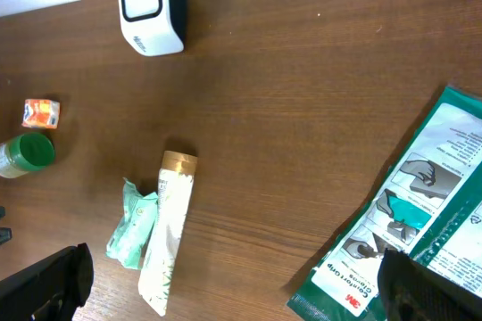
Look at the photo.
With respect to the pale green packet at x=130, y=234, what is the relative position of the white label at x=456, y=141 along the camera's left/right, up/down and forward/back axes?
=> right by 37.4 centimeters / up by 12.3 centimeters / back by 9.4 centimeters
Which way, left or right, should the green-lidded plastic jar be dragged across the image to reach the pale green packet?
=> right
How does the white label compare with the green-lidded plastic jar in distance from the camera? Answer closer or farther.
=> closer
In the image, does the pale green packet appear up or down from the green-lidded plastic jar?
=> down
